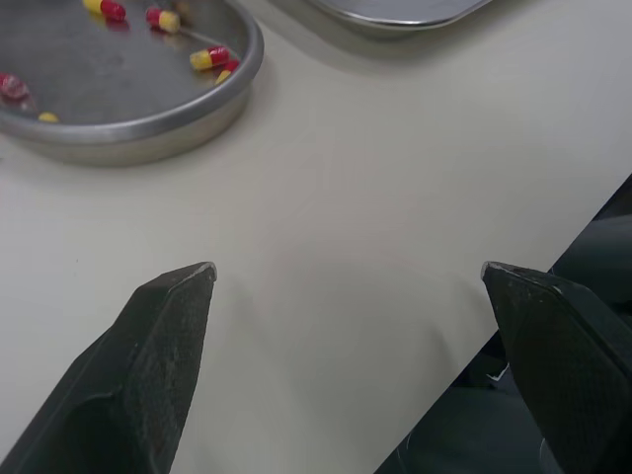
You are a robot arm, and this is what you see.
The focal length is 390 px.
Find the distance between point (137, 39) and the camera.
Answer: Around 18.9cm.
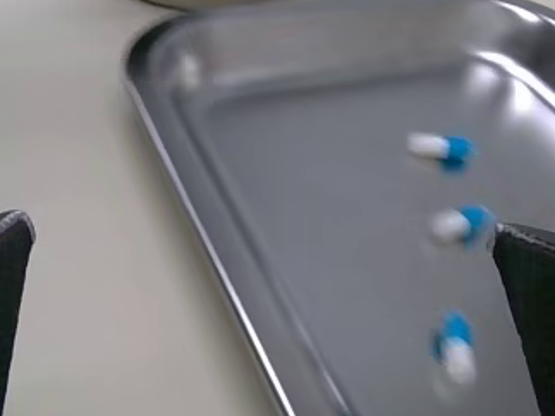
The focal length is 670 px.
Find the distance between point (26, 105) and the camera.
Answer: Around 24.4cm.
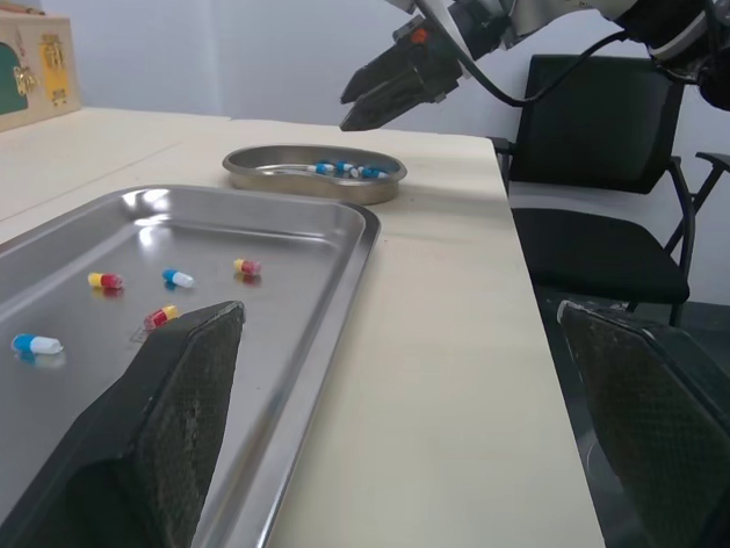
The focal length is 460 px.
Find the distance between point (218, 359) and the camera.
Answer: Around 8.6cm.
